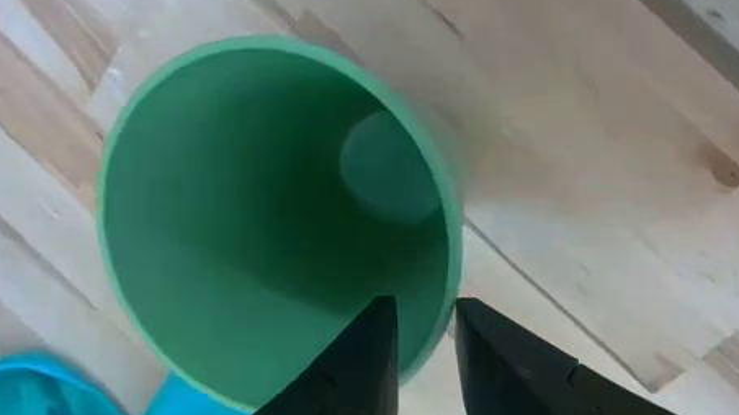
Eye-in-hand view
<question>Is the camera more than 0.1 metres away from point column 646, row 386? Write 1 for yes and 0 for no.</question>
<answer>1</answer>
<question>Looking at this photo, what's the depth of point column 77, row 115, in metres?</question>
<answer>0.275 metres.</answer>
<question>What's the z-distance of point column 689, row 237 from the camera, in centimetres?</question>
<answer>Its depth is about 20.4 centimetres.</answer>
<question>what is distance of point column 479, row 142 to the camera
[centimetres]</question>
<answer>Its depth is about 22.1 centimetres.</answer>
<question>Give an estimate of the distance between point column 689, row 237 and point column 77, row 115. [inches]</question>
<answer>Close to 11.4 inches.</answer>
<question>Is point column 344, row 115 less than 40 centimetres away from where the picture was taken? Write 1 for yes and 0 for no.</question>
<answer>1</answer>
